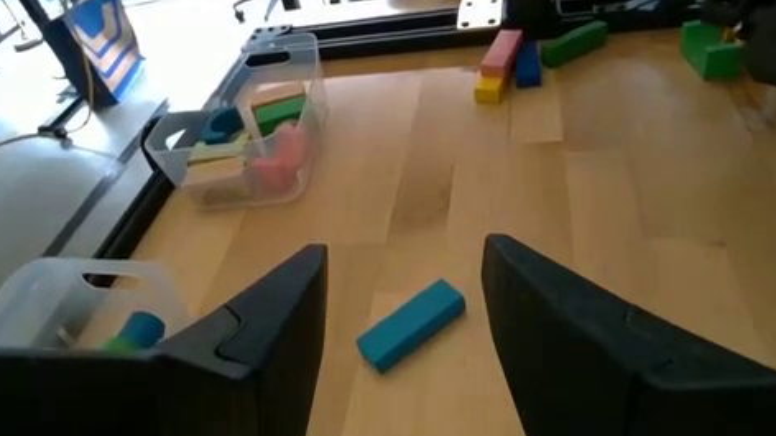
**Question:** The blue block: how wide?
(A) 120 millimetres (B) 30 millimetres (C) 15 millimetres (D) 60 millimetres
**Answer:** B

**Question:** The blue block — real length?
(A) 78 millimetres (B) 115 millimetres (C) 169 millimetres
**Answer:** A

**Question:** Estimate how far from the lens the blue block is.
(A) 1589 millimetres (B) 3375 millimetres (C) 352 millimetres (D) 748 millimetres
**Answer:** C

